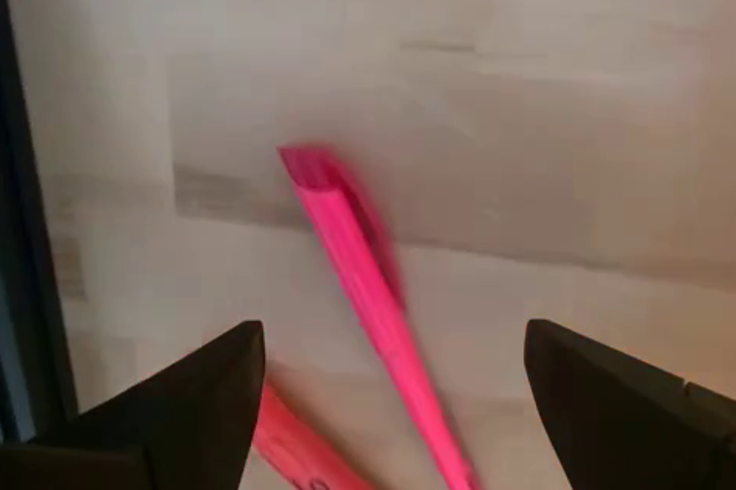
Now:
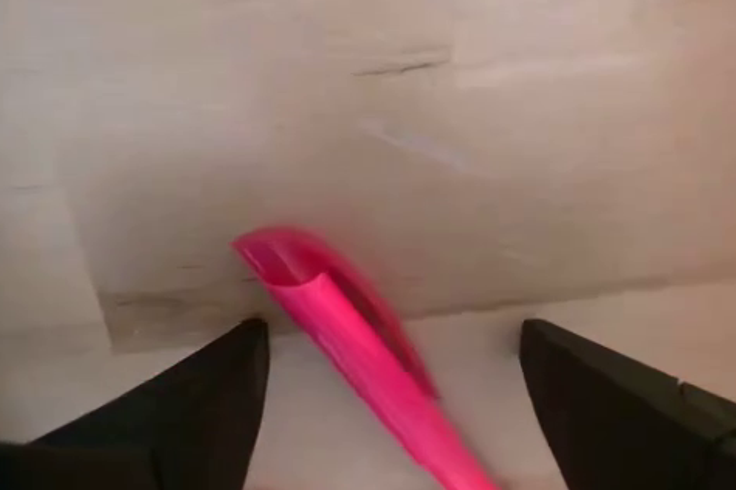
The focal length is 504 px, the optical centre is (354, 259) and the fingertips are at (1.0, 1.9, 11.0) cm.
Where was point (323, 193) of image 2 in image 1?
[354, 127]
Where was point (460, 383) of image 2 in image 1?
[424, 301]
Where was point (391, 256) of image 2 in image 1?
[394, 189]
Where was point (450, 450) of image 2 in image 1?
[406, 358]
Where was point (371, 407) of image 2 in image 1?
[353, 304]
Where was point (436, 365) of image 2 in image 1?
[408, 282]
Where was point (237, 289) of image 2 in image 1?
[275, 184]
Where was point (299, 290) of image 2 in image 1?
[318, 196]
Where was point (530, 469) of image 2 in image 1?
[465, 387]
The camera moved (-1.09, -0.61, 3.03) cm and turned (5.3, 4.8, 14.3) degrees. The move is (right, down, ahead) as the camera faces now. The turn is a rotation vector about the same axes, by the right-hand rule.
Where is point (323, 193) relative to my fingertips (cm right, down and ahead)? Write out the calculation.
Match in image 1: (354, 127)
Lens distortion: small
Without the rotation = (354, 127) rotated by (-5.3, -4.8, -14.3) degrees = (286, 184)
Parallax in x = 286 - 323 = -37 px
Pixels from centre = 286 - 354 = -68 px
Depth = (focal length · move right - pixels from centre · move ahead) / parallax = (504 · (-1.09) - (-68) · 3.03) / (-37) = (-549.36 - (-206.04)) / (-37) = -343.32 / (-37) = 9.3 cm
Right of the camera = (x - centre x) · depth / focal length = (323 - 354) · 9.3 / 504 = -0.6 cm
Down from the camera = (y - centre y) · depth / focal length = (193 - 259) · 9.3 / 504 = -1.2 cm
From the fingertips = (right, down, depth) - fingertips = (-0.6, -1.2, 9.3) - (1.0, 1.9, 11.0) = (-1.6, -3.1, -1.7) cm
Is that point where the fingertips would close? no
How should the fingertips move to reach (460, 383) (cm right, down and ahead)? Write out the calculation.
Match in image 1: (424, 301)
Lens distortion: small
Without the rotation = (424, 301) rotated by (-5.3, -4.8, -14.3) degrees = (396, 334)
Parallax in x = 396 - 460 = -64 px
Pixels from centre = 396 - 354 = 42 px
Depth = (focal length · move right - pixels from centre · move ahead) / parallax = (504 · (-1.09) - 42 · 3.03) / (-64) = (-549.36 - 127.26) / (-64) = -676.62 / (-64) = 10.6 cm
Right of the camera = (x - centre x) · depth / focal length = (460 - 354) · 10.6 / 504 = 2.2 cm
Down from the camera = (y - centre y) · depth / focal length = (383 - 259) · 10.6 / 504 = 2.6 cm
From the fingertips = (right, down, depth) - fingertips = (2.2, 2.6, 10.6) - (1.0, 1.9, 11.0) = (1.2, 0.7, -0.4) cm
Is that point where the fingertips would close? yes
